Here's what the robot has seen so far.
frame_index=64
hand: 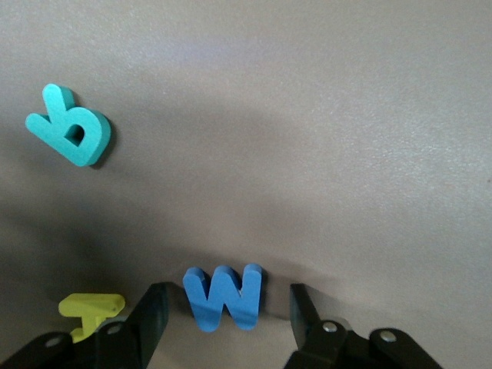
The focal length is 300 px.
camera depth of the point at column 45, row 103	14.3 centimetres
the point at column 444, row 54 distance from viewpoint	12.9 centimetres
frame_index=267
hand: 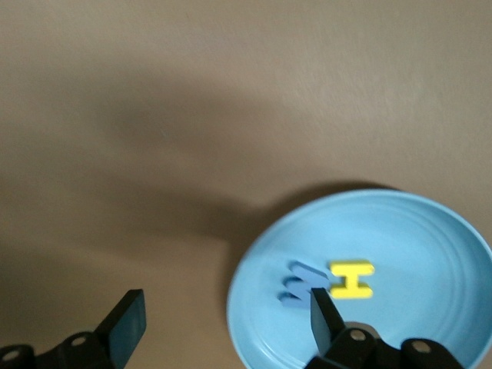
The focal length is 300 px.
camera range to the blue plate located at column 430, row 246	21.9 centimetres
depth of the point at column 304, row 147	20.8 centimetres
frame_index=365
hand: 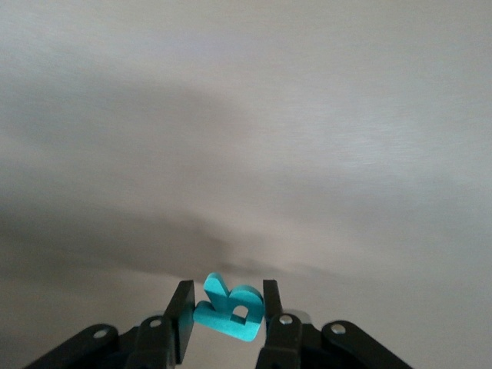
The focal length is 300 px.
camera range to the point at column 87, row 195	18.5 centimetres
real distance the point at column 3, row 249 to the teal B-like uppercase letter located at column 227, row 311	15.4 centimetres
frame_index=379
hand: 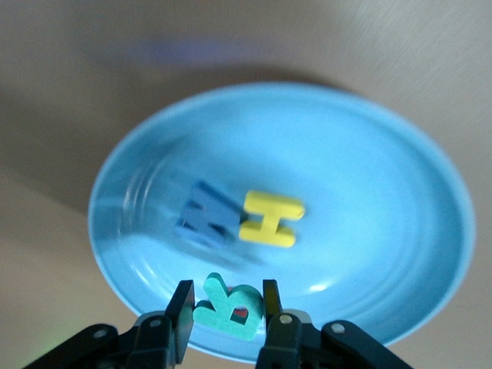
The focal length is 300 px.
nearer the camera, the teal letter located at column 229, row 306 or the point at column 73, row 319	the teal letter located at column 229, row 306
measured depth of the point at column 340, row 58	12.4 centimetres
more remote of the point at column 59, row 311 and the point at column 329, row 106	the point at column 59, row 311
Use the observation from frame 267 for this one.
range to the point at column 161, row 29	19.0 centimetres
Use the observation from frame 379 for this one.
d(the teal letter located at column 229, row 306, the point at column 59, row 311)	19.1 centimetres
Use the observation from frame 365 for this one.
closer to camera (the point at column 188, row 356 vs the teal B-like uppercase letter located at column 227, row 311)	the teal B-like uppercase letter located at column 227, row 311
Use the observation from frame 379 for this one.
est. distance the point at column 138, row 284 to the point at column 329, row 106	15.9 centimetres
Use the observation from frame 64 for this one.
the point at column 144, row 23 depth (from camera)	13.5 centimetres
